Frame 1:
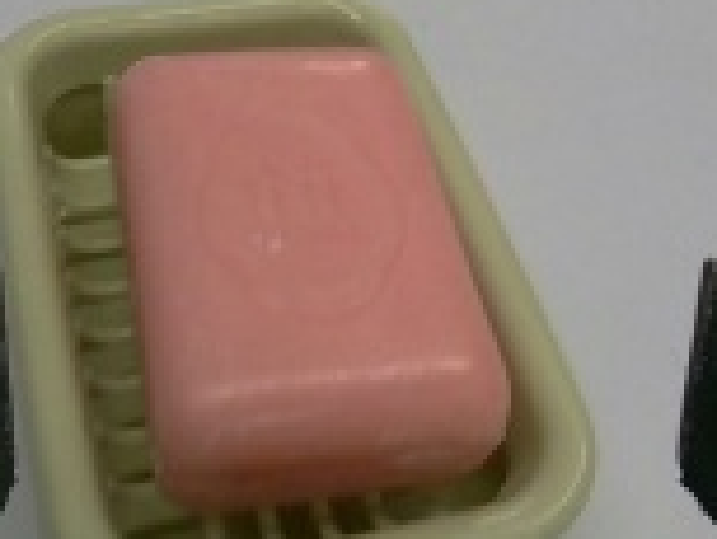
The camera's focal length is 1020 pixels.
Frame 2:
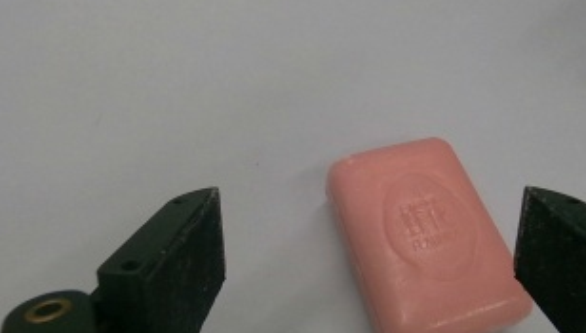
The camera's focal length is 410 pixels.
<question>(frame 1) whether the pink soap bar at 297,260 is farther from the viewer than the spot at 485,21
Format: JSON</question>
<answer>{"answer": false}</answer>
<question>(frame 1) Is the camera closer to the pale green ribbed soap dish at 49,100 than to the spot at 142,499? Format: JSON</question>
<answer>{"answer": false}</answer>
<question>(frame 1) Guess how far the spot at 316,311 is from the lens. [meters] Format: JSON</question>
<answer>{"answer_m": 0.148}</answer>
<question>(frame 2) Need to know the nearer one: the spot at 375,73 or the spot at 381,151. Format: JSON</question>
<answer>{"answer": "spot at 381,151"}</answer>
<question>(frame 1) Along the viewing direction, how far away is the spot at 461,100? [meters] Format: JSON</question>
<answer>{"answer_m": 0.243}</answer>
